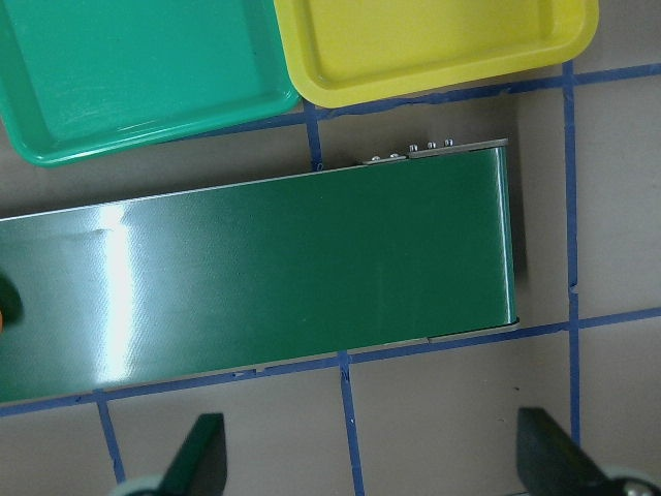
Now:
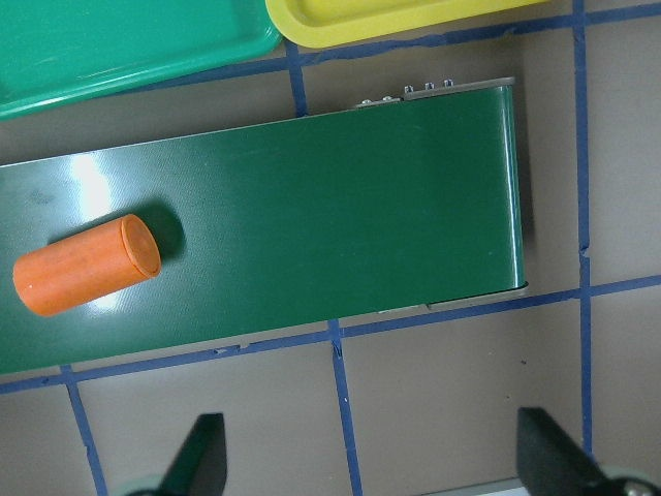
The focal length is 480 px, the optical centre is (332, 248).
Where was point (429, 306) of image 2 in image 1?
[429, 339]
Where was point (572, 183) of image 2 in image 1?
[562, 226]
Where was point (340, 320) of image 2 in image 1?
[348, 350]
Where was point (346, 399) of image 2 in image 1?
[352, 420]
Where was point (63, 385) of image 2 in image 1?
[94, 403]
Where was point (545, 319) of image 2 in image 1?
[537, 349]
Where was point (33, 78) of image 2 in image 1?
[78, 128]
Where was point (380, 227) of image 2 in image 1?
[386, 269]
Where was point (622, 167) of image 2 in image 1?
[607, 212]
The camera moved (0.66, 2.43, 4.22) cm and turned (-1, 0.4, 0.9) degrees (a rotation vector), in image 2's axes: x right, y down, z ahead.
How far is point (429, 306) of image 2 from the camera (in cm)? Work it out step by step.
Match in image 1: (429, 339)
Lens distortion: small
Corrected for the turn = (429, 339) rotated by (1, -0.4, -0.9) degrees = (427, 329)
Parallax in y = 329 - 306 = 23 px
Pixels from centre = 329 - 248 = 81 px
Depth = (focal length × move down - pixels from centre × move ahead) / parallax = (480 × 2.43 - 81 × 4.22) / 23 = (1166.4 - 341.82) / 23 = 824.58 / 23 = 35.9 cm
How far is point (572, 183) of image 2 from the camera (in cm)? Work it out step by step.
Match in image 1: (562, 226)
Lens distortion: small
Corrected for the turn = (562, 226) rotated by (1, -0.4, -0.9) degrees = (558, 214)
Parallax in y = 214 - 183 = 31 px
Pixels from centre = 214 - 248 = -34 px
Depth = (focal length × move down - pixels from centre × move ahead) / parallax = (480 × 2.43 - (-34) × 4.22) / 31 = (1166.4 - (-143.48)) / 31 = 1309.88 / 31 = 42.3 cm
